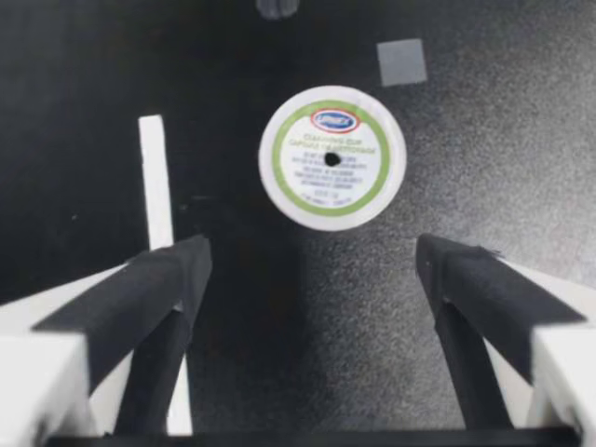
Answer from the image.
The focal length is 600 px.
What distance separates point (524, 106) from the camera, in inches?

About 9.3 in.

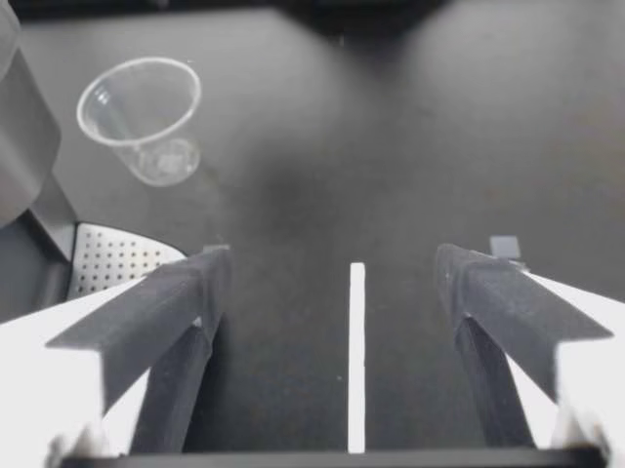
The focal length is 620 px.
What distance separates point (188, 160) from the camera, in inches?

About 19.3 in.

